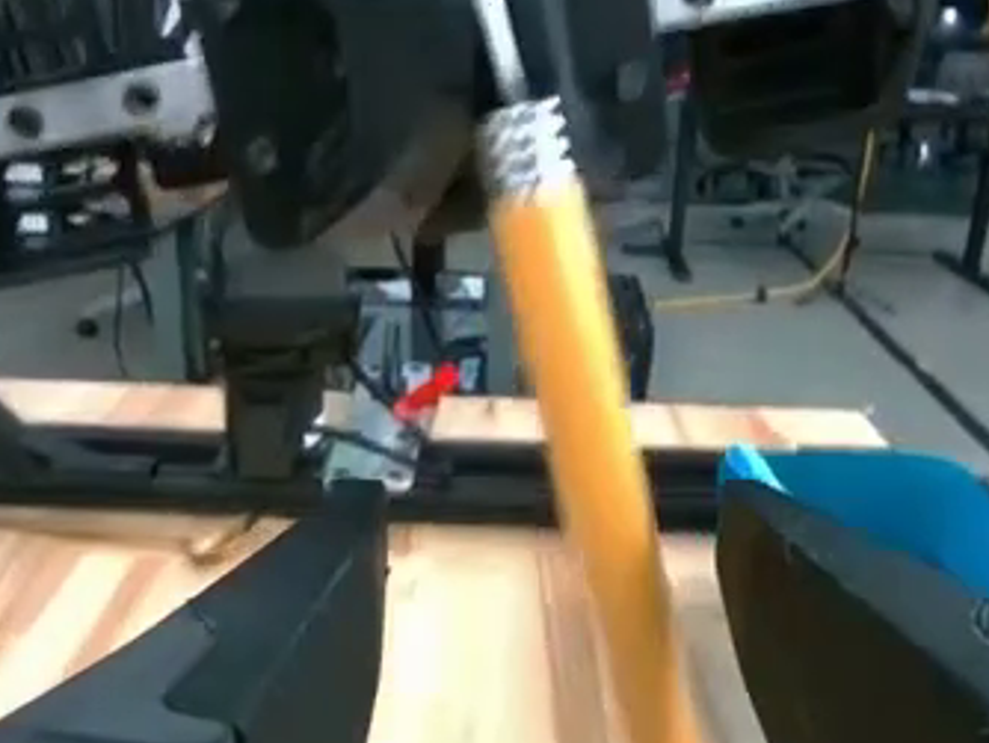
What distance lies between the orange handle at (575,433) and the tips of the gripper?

1.2cm away.

